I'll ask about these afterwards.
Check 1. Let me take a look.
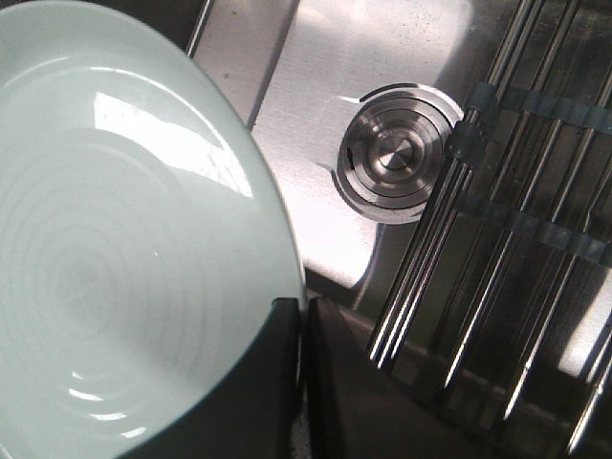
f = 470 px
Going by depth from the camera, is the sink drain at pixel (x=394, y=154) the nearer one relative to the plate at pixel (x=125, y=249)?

no

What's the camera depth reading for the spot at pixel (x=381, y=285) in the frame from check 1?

about 45.3 centimetres

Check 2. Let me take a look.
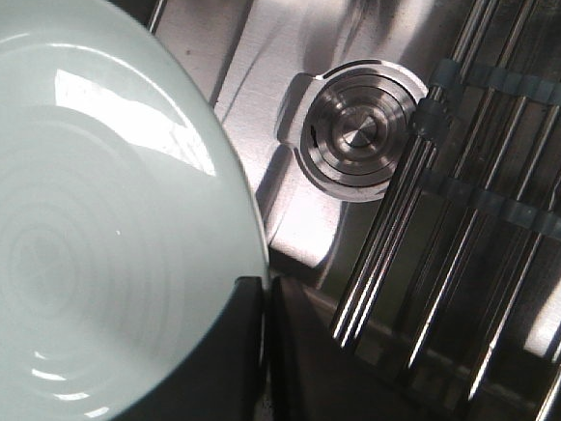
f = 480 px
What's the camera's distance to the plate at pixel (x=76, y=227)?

about 14.5 centimetres

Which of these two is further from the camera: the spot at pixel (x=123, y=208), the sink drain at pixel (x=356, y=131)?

the sink drain at pixel (x=356, y=131)

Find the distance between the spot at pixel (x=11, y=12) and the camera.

about 13.1 centimetres

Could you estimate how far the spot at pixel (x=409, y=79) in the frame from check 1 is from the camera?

about 46.1 centimetres

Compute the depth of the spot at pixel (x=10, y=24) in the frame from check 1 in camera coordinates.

about 15.6 centimetres

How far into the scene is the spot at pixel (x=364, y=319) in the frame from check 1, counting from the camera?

about 45.1 centimetres

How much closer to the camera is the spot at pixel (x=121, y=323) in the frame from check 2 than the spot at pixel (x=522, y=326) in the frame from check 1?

25.9 centimetres

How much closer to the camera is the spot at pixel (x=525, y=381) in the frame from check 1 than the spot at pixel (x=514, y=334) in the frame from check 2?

9.9 centimetres

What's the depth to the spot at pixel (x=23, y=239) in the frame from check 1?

about 16.8 centimetres

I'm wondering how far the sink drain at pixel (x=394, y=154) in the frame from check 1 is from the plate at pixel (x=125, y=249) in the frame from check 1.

about 35.2 centimetres

